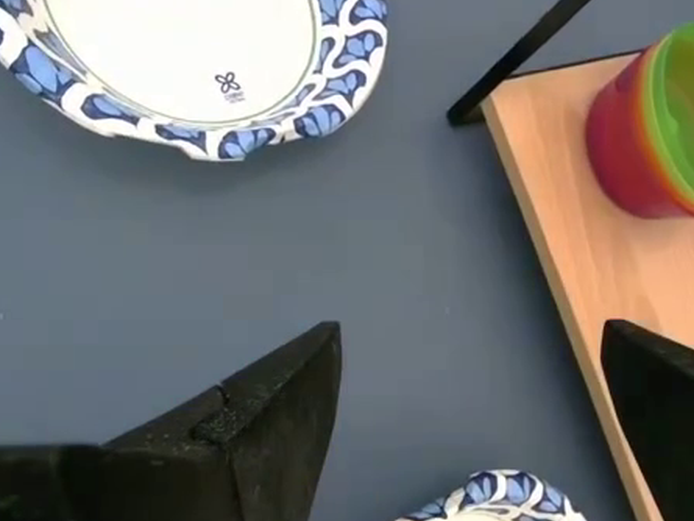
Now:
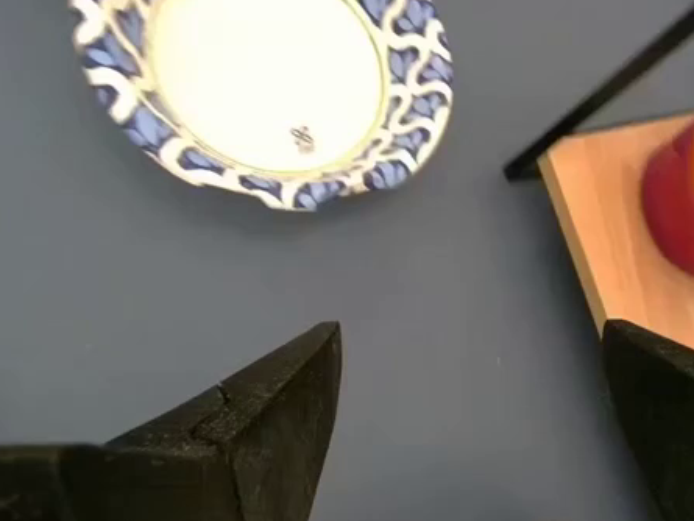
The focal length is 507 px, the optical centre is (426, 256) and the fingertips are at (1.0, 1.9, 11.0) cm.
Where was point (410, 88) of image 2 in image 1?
[343, 28]
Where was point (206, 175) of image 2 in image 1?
[118, 125]
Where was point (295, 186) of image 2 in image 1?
[220, 135]
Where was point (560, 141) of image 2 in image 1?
[503, 84]
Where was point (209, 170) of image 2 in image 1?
[121, 120]
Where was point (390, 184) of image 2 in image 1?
[324, 131]
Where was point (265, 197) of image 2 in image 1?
[187, 147]
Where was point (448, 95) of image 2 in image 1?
[383, 34]
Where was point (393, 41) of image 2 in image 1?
out of view
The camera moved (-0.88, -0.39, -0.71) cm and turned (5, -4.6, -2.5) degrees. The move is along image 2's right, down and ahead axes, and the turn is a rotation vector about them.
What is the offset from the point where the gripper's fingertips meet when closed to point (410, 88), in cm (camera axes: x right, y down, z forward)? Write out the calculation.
In image 1: (343, 28)
Lens distortion: small
Corrected for the turn = (343, 28) rotated by (-5, 4.6, 2.5) degrees = (395, 79)
Shift in x = 395 - 410 = -15 px
Pixels from centre = 395 - 426 = -31 px
Depth = (focal length × move right - pixels from centre × move ahead) / shift = (507 × (-0.88) - (-31) × (-0.71)) / (-15) = (-446.16 - 22.01) / (-15) = -468.17 / (-15) = 31.2 cm
Right of the camera = (x - centre x) × depth / focal length = (410 - 426) × 31.2 / 507 = -1.0 cm
Down from the camera = (y - centre y) × depth / focal length = (88 - 256) × 31.2 / 507 = -10.3 cm
From the fingertips = (right, down, depth) - fingertips = (-1.0, -10.3, 31.2) - (1.0, 1.9, 11.0) = (-2.0, -12.2, 20.2) cm
Would closing now pinch that exact spot? no
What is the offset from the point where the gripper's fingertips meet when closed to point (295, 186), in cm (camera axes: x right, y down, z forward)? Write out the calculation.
In image 1: (220, 135)
Lens distortion: small
Corrected for the turn = (220, 135) rotated by (-5, 4.6, 2.5) degrees = (273, 176)
Shift in x = 273 - 295 = -22 px
Pixels from centre = 273 - 426 = -153 px
Depth = (focal length × move right - pixels from centre × move ahead) / shift = (507 × (-0.88) - (-153) × (-0.71)) / (-22) = (-446.16 - 108.63) / (-22) = -554.79 / (-22) = 25.2 cm
Right of the camera = (x - centre x) × depth / focal length = (295 - 426) × 25.2 / 507 = -6.5 cm
Down from the camera = (y - centre y) × depth / focal length = (186 - 256) × 25.2 / 507 = -3.5 cm
From the fingertips = (right, down, depth) - fingertips = (-6.5, -3.5, 25.2) - (1.0, 1.9, 11.0) = (-7.5, -5.4, 14.2) cm
Would closing now pinch that exact spot? no
